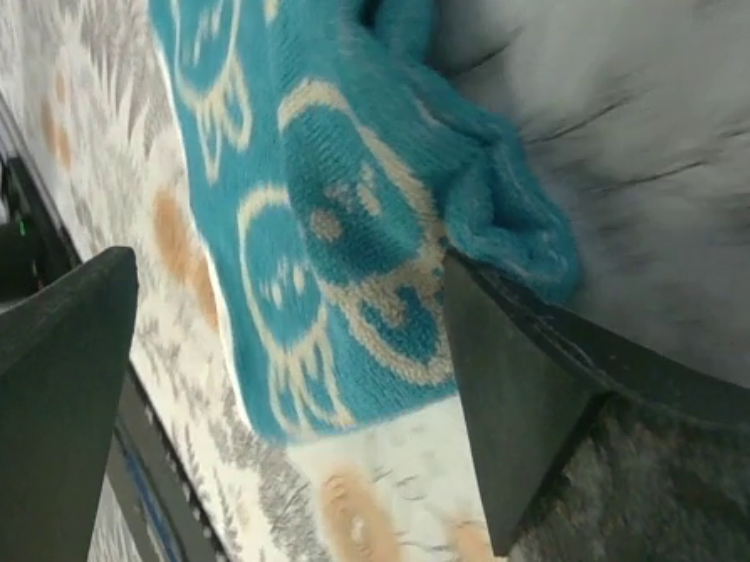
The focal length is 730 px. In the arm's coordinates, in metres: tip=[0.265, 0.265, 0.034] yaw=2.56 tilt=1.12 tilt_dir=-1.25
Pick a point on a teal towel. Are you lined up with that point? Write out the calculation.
Teal towel: at (358, 173)
Going straight down, the gripper lands at: (335, 248)
Offset right in the picture ~ 0.006 m
Offset up in the picture ~ 0.017 m
Picture right, in the arm's axes = (cos(yaw), sin(yaw)) = (cos(2.56), sin(2.56)) = (-0.836, 0.549)
Picture up, in the arm's axes = (-sin(yaw), cos(yaw)) = (-0.549, -0.836)
Move = offset right * picture right + offset up * picture up = 0.006 * (-0.836, 0.549) + 0.017 * (-0.549, -0.836) = (-0.014, -0.011) m
Goal = tip + move = (0.265, 0.265) + (-0.014, -0.011) = (0.251, 0.254) m
Length of the move = sqrt((-0.014)**2 + (-0.011)**2) = 0.018 m
Lined up (within 0.02 m)? 0.018 < 0.02, so yes
